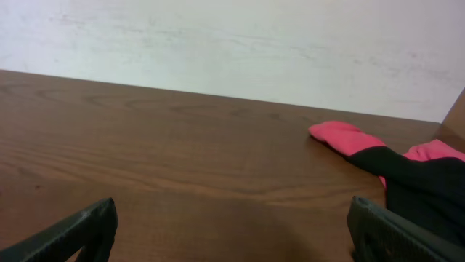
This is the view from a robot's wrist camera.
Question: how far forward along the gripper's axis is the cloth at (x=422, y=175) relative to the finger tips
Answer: It's 22.6 centimeters.

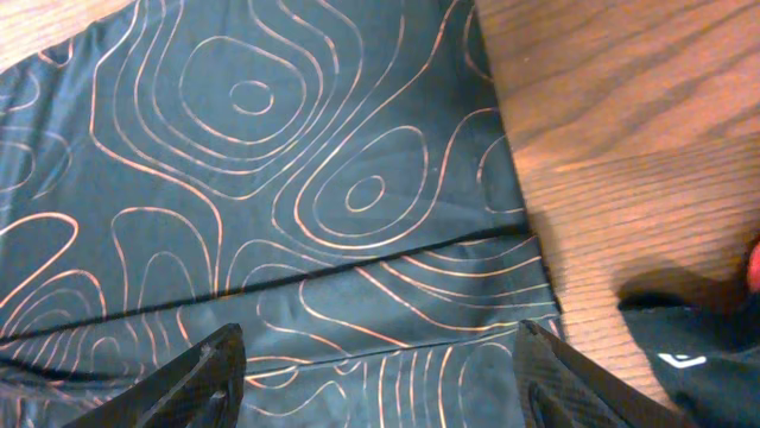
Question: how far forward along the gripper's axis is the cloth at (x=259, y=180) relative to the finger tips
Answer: It's 15.2 centimeters.

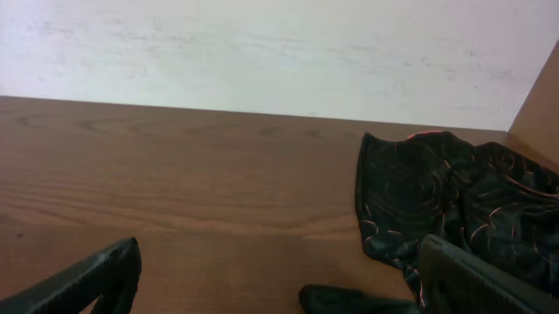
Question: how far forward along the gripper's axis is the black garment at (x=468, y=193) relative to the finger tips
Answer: It's 24.5 centimeters.

